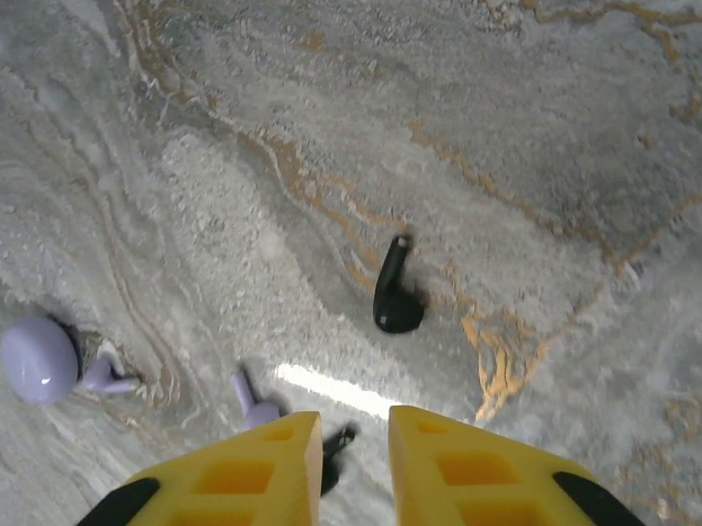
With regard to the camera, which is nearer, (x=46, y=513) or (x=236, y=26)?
(x=236, y=26)

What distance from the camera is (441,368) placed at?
0.151 metres

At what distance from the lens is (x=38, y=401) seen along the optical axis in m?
0.239

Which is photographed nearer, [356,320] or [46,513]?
[356,320]

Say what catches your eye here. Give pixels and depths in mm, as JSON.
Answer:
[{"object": "black earbud", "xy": [393, 293], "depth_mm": 147}, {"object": "counter", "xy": [551, 126], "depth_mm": 122}]

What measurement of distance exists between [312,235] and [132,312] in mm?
114

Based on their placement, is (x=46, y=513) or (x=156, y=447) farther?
(x=46, y=513)

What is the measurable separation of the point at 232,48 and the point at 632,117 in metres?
0.133

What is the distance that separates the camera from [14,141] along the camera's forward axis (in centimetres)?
23.1

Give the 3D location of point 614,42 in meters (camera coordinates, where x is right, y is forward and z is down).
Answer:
(0.068, 0.112, -0.057)

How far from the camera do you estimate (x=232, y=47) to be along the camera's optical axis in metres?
0.162

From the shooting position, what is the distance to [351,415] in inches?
6.74

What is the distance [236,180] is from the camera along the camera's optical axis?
6.81 inches

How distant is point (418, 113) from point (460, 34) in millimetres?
25

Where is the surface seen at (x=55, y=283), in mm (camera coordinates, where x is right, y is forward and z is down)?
(-163, 240, 11)

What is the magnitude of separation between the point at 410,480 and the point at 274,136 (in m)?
0.131

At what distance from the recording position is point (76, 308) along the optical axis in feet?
0.775

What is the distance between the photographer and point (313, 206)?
0.160 meters
